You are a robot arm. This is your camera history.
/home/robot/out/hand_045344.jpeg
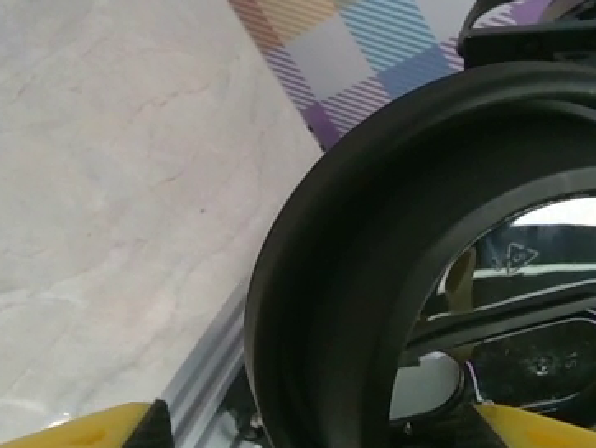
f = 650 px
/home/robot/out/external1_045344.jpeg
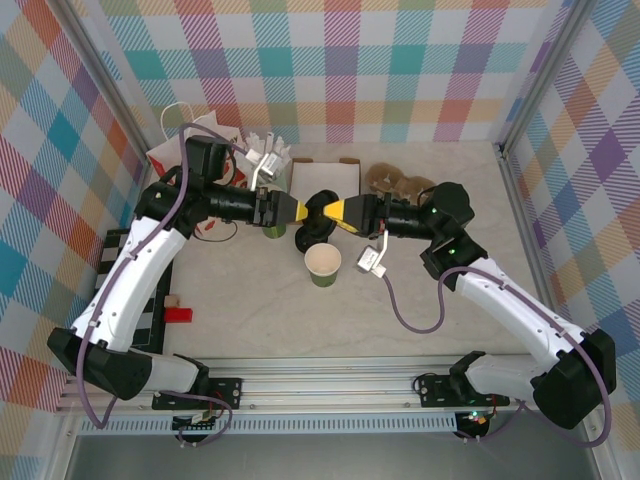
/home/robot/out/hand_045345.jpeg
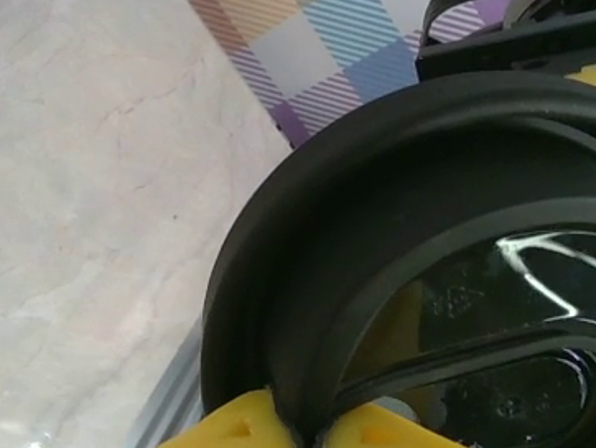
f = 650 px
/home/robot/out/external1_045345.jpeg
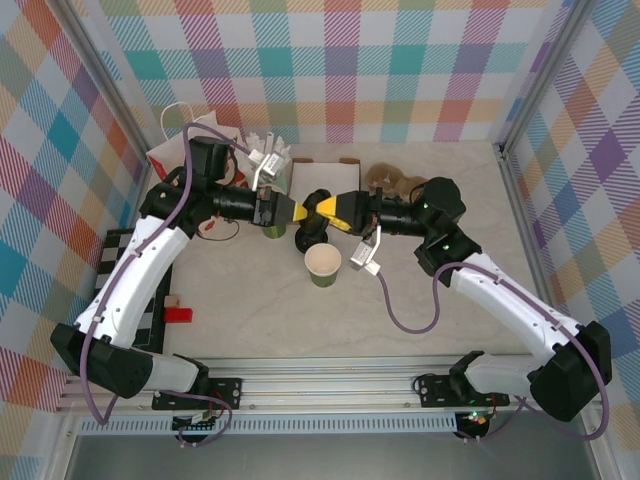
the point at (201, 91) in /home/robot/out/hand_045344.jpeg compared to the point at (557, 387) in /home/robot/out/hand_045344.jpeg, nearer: The point at (557, 387) in /home/robot/out/hand_045344.jpeg
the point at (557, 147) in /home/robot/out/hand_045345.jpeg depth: 8.8 centimetres
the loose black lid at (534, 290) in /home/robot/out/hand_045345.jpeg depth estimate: 8.4 centimetres
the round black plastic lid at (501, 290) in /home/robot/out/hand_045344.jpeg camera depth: 9.4 centimetres
